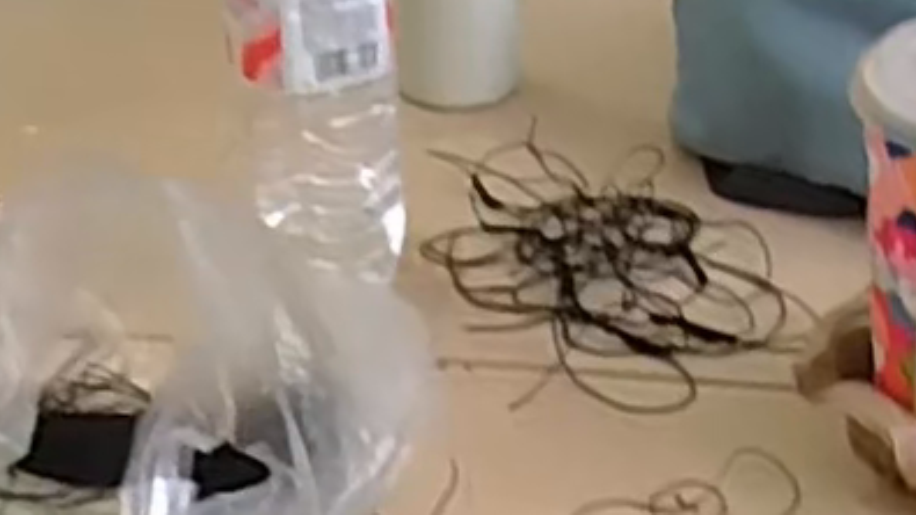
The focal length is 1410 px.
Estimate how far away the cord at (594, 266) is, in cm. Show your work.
Endpoints: (431, 151), (789, 349)
True size ≈ 18.7 cm
Size in pixels = √((789 − 431)² + (349 − 151)²) = 409 px
Distance from the camera = focal length × true size ÷ size in pixels = 1410 × 18.7 ÷ 409 = 64.5 cm
